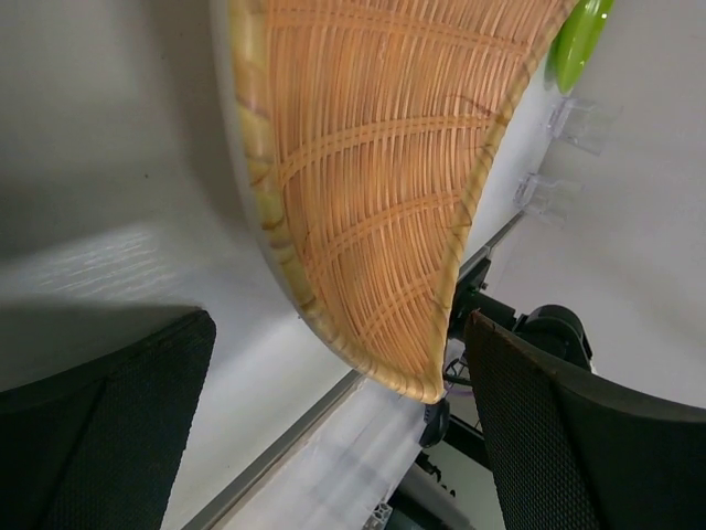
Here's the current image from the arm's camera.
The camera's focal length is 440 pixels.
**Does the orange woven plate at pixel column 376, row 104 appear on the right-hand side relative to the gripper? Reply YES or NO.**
YES

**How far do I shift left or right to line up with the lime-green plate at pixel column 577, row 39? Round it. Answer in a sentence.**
The lateral shift required before the jaws line up with the lime-green plate at pixel column 577, row 39 is 21 cm right.

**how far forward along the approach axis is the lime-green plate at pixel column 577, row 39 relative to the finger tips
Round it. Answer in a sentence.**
The along-axis distance from the fingertips to the lime-green plate at pixel column 577, row 39 works out to 33 cm.

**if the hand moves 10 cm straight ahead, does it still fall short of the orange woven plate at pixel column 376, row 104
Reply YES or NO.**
NO

